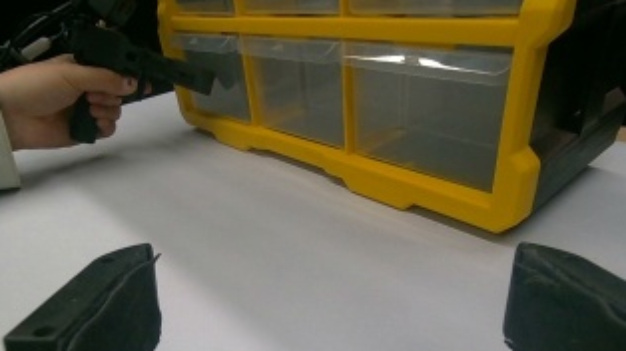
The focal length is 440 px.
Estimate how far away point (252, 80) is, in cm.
39.1
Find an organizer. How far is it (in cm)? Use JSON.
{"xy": [443, 98], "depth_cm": 25.9}
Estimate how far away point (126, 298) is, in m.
0.08
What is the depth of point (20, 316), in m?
0.24
